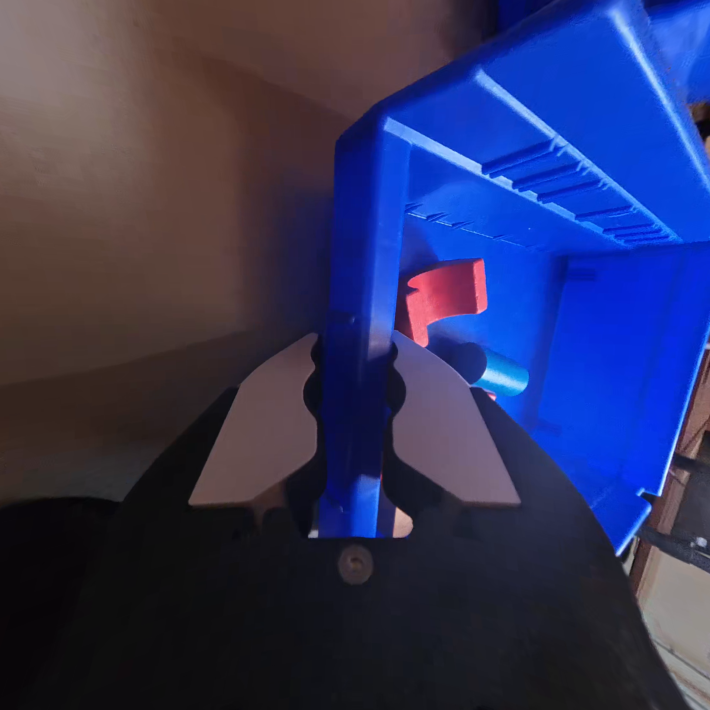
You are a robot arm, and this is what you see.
i need the depth for the red arch block located at (x=442, y=296)
(Unit: mm) Roughly is fine. Answer in a sentence.
The distance between the camera and the red arch block located at (x=442, y=296) comes out to 161mm.
What depth would a depth sensor at the camera report for point (x=310, y=223), in mm? Roughly is fine. Answer in a sentence.
From the lens, point (x=310, y=223) is about 137mm away.
Camera distance of the blue bin located at (x=599, y=345), in mm? Roughly is fine. Answer in a sentence.
Relative to the camera, the blue bin located at (x=599, y=345) sits at a depth of 274mm.
Distance from camera to the blue cylinder block located at (x=499, y=374): does it exceed 370mm?
no
What's the distance to point (x=353, y=350) from the camera position, in mm? Roughly is fine. Answer in a sentence.
In this image, the depth of point (x=353, y=350) is roughly 107mm.
What is the direct line distance between the red arch block located at (x=442, y=296) and the blue cylinder block located at (x=499, y=374), in mm? Roughly is fine. Answer in a sentence.
The blue cylinder block located at (x=499, y=374) lies at a distance from the red arch block located at (x=442, y=296) of about 71mm.
